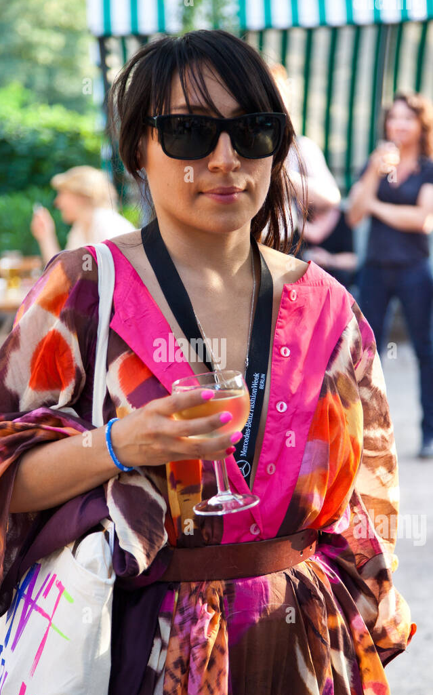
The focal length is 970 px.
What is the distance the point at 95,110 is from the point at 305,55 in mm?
6734

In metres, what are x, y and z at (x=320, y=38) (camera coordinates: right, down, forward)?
(1.23, -3.65, 11.63)

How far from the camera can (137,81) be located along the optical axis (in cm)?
174

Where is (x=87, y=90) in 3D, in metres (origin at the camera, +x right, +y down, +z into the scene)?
(-0.55, -1.10, 4.17)

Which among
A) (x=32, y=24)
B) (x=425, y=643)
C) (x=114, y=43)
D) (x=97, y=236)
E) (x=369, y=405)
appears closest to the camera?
(x=369, y=405)

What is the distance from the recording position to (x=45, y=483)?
1612 millimetres

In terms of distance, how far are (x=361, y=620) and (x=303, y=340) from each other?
20.6 inches

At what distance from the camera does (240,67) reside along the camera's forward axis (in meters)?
1.67

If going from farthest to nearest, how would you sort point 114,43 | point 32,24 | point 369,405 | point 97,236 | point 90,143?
1. point 32,24
2. point 90,143
3. point 114,43
4. point 97,236
5. point 369,405

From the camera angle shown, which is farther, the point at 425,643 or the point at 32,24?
the point at 32,24

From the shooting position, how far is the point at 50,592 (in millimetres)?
1570

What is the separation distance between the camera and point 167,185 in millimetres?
1686

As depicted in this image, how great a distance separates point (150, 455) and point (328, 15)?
10.4m

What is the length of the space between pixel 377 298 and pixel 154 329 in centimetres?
537

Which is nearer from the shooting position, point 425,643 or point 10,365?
point 10,365

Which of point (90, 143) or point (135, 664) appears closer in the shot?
point (135, 664)

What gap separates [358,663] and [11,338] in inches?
33.9

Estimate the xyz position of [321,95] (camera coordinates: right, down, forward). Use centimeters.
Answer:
(130, -313, 1218)

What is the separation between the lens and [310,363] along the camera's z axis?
5.58ft

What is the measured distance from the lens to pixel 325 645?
166 cm

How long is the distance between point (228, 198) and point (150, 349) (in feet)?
0.95

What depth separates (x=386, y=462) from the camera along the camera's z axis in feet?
6.19

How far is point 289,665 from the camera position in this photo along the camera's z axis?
164 centimetres
